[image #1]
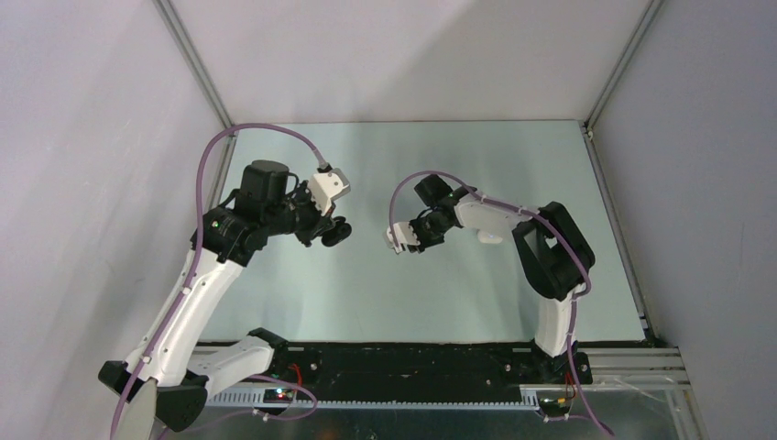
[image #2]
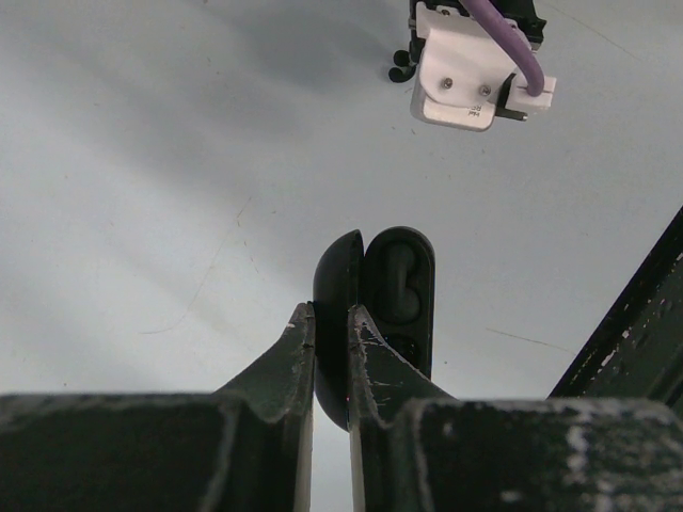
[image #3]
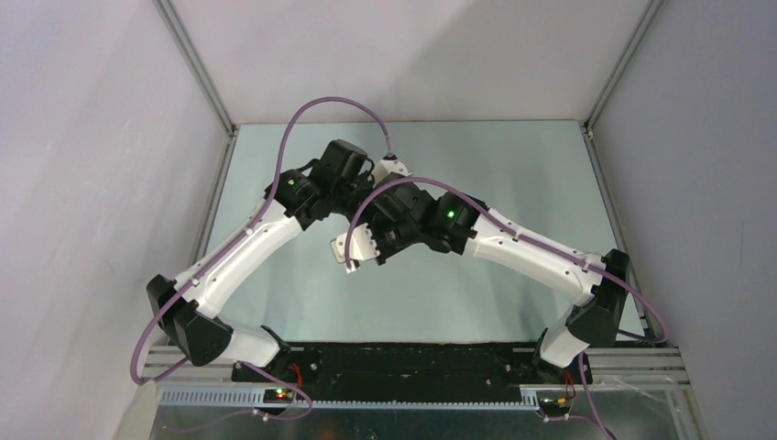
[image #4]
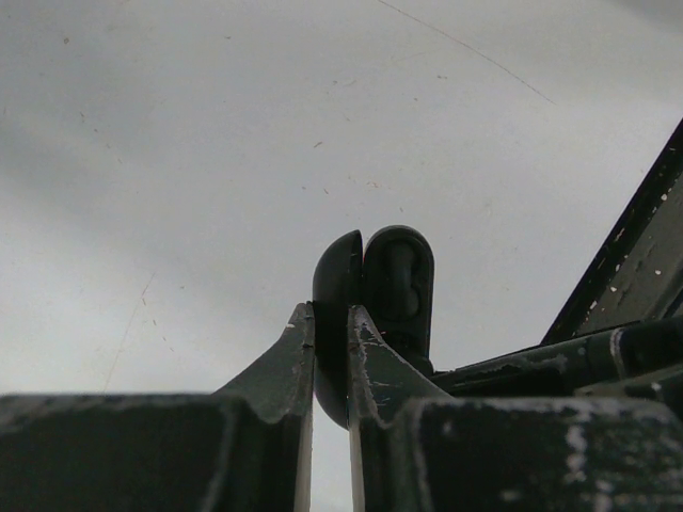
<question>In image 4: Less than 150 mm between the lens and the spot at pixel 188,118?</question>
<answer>no</answer>
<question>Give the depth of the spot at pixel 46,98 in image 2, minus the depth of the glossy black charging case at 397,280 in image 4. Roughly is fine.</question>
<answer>303 mm</answer>
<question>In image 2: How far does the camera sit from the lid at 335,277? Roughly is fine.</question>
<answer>138 mm</answer>
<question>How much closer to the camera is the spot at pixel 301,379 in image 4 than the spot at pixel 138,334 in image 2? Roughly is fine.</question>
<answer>342 mm</answer>
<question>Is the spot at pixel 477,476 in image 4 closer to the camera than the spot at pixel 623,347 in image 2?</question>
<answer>yes</answer>
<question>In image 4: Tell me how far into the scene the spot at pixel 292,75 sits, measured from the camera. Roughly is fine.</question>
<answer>360 mm</answer>
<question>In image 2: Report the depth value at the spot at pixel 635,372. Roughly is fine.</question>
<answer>371 mm</answer>
